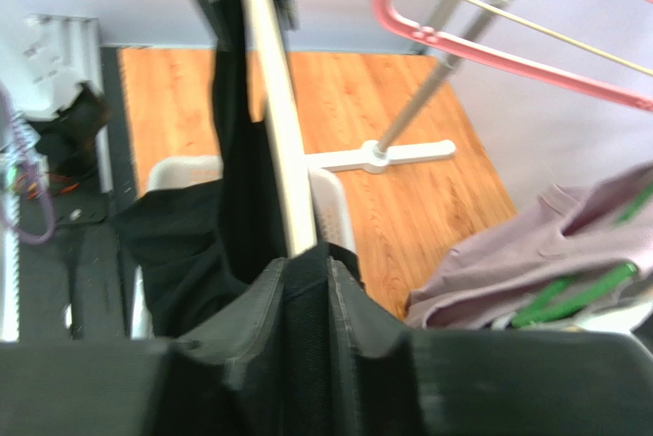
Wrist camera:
<question>Depth to the white basket at pixel 178,172, please.
A) 322 mm B) 516 mm C) 201 mm D) 827 mm</question>
<answer>B) 516 mm</answer>
<question>Estimate the left/right move needed to align the gripper with the white basket at pixel 178,172.
A) right: 166 mm B) left: 166 mm</question>
<answer>B) left: 166 mm</answer>
<question>Ignoring left-right and up-down, how far ahead of the fingers along the gripper's pointing direction is the lilac garment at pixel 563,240?
A) 118 mm B) 80 mm</question>
<answer>A) 118 mm</answer>
<question>The lilac garment right of the gripper?
A) No B) Yes</question>
<answer>B) Yes</answer>
